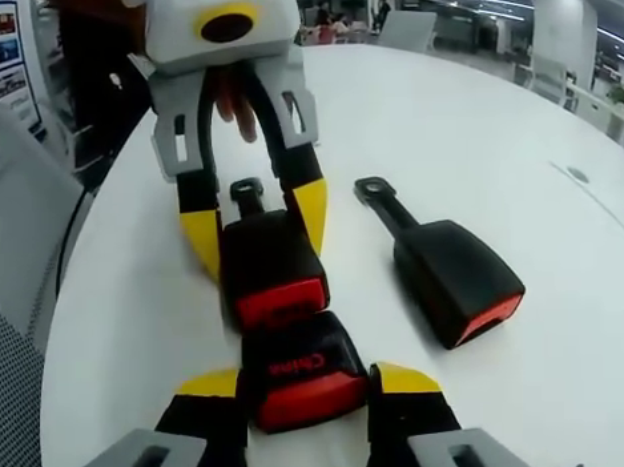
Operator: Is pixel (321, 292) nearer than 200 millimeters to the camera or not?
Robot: Yes
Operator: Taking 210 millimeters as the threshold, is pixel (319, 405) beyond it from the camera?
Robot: No
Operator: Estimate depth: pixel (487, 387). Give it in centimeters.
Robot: 10.6 centimeters.
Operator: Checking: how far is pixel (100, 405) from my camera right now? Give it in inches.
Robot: Pixel (100, 405) sits about 4.0 inches away.
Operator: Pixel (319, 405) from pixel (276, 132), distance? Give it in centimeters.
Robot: That's roughly 15.0 centimeters.
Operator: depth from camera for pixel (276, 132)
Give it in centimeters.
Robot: Looks like 16.6 centimeters.
